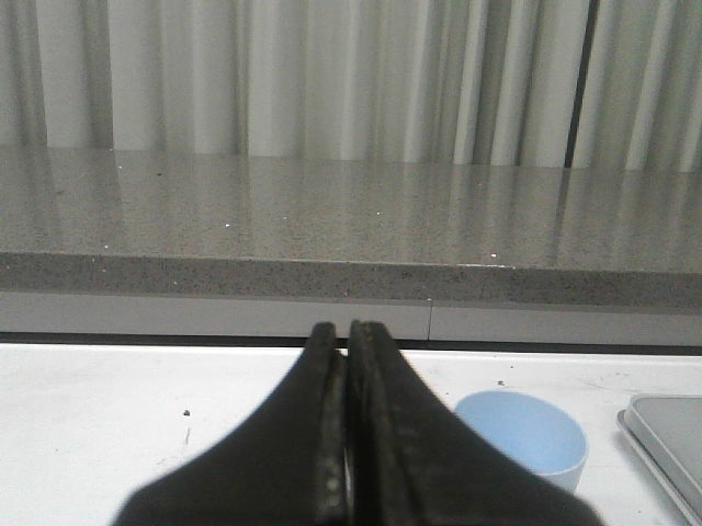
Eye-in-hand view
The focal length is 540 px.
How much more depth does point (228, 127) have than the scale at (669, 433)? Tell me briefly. Close to 29.2 inches.
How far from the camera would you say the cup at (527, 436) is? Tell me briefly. 13.6 inches, roughly.
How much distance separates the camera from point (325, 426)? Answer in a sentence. Its depth is about 3.0 inches.
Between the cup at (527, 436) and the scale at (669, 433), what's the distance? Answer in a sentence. It comes to 4.7 inches.
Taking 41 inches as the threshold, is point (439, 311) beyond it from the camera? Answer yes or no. no
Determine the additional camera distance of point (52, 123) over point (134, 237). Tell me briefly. Looks like 20.4 inches.
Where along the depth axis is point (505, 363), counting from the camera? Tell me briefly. About 21.5 inches from the camera.
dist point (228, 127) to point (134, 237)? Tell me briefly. approx 23.5 inches
